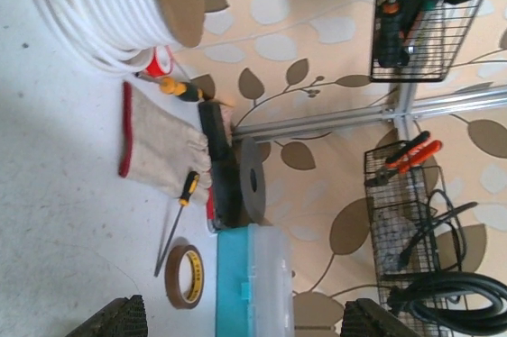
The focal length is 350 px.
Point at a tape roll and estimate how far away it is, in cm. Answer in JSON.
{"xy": [180, 252], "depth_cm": 52.6}
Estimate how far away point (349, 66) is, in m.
0.677
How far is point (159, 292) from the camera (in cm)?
48.9
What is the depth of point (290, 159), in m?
0.868
